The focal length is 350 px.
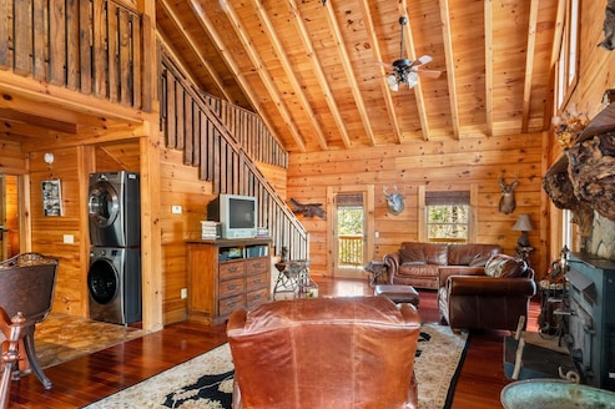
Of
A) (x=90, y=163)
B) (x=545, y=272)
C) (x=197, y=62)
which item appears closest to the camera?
(x=90, y=163)

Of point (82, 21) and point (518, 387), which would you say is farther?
point (82, 21)

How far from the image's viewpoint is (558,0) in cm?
446

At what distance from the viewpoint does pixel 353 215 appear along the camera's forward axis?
823 centimetres

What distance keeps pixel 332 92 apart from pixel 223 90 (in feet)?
7.67

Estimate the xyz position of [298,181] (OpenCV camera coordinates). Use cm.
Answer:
(-17, -56, 886)

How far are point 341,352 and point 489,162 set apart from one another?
6.47 m

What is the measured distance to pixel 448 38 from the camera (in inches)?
201

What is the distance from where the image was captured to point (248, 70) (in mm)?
7059

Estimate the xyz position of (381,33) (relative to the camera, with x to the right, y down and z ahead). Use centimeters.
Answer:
(122, -277, 570)

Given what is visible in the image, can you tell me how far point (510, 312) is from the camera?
144 inches

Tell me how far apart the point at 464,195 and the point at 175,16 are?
6427 mm

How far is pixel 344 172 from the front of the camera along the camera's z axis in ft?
27.1

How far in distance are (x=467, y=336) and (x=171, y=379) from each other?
305 centimetres

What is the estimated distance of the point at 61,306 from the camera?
17.1 feet

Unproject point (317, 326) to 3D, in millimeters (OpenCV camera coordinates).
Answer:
(48, 505, 1430)

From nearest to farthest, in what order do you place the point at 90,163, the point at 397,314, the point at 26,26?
the point at 397,314
the point at 26,26
the point at 90,163

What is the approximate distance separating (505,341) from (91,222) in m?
4.88

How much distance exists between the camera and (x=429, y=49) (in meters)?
5.70

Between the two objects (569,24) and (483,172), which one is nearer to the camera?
(569,24)

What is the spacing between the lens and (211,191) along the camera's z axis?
538 cm

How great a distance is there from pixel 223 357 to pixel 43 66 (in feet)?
10.2
